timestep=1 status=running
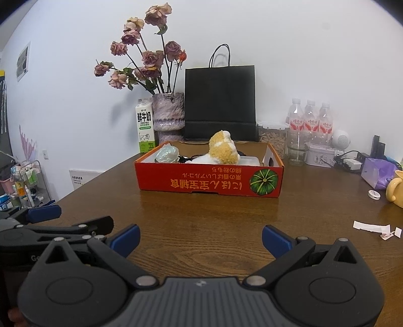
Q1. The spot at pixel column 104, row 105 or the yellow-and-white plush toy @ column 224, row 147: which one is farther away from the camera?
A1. the spot at pixel column 104, row 105

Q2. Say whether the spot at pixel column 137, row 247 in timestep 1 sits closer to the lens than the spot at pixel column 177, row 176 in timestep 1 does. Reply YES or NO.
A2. YES

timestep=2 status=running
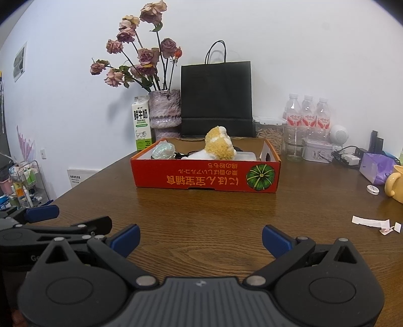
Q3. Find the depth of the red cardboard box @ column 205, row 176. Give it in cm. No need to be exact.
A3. 39 cm

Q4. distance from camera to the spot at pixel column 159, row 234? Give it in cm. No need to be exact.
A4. 28 cm

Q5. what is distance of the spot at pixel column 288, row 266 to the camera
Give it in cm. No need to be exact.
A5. 6 cm

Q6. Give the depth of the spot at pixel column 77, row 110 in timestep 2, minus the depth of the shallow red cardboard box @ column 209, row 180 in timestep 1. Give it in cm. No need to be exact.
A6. 52 cm

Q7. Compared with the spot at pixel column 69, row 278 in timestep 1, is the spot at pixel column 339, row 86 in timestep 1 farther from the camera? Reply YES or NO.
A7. YES

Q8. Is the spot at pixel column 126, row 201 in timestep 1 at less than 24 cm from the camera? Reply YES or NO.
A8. NO

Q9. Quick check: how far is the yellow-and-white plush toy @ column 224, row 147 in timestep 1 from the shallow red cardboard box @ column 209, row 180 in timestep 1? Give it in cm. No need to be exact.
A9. 8 cm

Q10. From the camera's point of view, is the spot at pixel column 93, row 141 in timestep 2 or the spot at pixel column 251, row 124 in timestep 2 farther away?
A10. the spot at pixel column 93, row 141 in timestep 2

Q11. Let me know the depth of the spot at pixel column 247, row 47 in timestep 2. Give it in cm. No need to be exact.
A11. 58 cm

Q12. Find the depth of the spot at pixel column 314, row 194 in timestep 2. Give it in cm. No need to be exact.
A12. 37 cm

